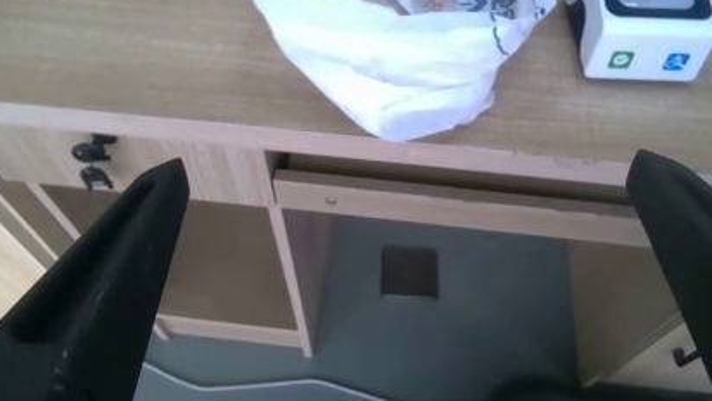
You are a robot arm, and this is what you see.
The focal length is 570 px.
Between the bag at [387, 33] and the drawer at [524, 197], what's the distance (centimeters)? Answer in a sentence. -> From the bag at [387, 33] to the drawer at [524, 197] it is 22.2 cm.
distance from camera to the bag at [387, 33] (centimeters)? Answer in a sentence. -> The scene depth at the bag at [387, 33] is 40.3 cm.
Which has more distance from the camera: the drawer at [524, 197] or the point at [413, 322]? Answer in a sentence. -> Ranking the point at [413, 322] and the drawer at [524, 197] by depth, the farther comes out as the point at [413, 322].
camera to the point at [336, 332] distance pls
Use centimeters. Answer in a sentence. -> The range from the camera to the point at [336, 332] is 110.2 cm.
Given the point at [453, 123] and the point at [531, 360], return the one closer to the camera. Answer in a sentence. -> Comparing how far the point at [453, 123] and the point at [531, 360] are from the camera, the nearer is the point at [453, 123].
the point at [522, 270] further from lens than the point at [500, 82]
True or false? -> True.
